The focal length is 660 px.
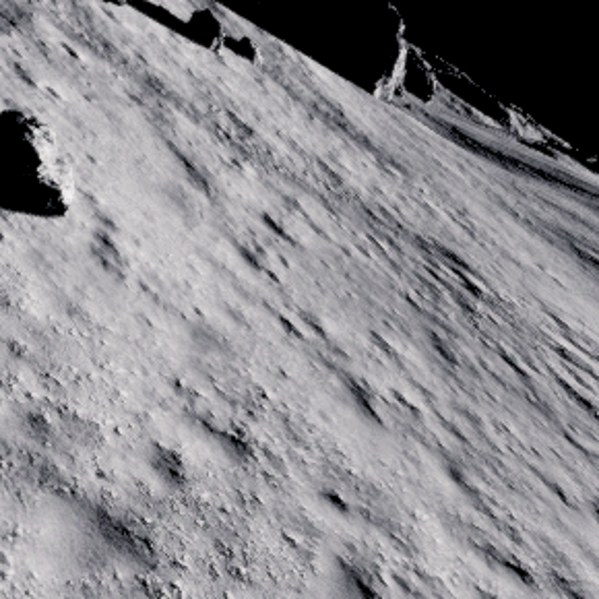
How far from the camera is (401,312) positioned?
15152 millimetres

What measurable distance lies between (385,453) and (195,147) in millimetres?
10600

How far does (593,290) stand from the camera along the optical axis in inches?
1271

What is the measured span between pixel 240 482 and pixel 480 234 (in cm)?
2587

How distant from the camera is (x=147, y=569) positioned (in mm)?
5530

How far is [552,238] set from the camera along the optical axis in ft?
132

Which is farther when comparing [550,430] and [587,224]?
[587,224]

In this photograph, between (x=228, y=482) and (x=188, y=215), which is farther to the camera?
(x=188, y=215)

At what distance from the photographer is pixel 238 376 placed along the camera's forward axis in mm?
9072

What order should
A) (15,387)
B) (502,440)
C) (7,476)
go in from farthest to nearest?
(502,440)
(15,387)
(7,476)

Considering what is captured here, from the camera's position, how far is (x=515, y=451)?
11431 mm

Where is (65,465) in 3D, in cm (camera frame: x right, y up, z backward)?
(-208, -153, -617)

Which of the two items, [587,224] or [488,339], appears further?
[587,224]

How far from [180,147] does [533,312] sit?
12.7 meters

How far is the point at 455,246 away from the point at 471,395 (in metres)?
13.4

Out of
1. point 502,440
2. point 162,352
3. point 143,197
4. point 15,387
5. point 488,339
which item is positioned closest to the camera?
point 15,387

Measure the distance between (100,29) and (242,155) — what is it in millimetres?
6061

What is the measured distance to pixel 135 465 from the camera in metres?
6.61

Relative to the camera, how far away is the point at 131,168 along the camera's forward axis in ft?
45.0

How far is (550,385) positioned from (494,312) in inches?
158

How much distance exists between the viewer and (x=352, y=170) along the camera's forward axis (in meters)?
27.3

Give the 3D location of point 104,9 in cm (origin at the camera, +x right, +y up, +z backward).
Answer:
(-590, 889, -2443)

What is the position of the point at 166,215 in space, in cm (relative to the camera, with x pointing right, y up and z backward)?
(-224, 135, -1266)
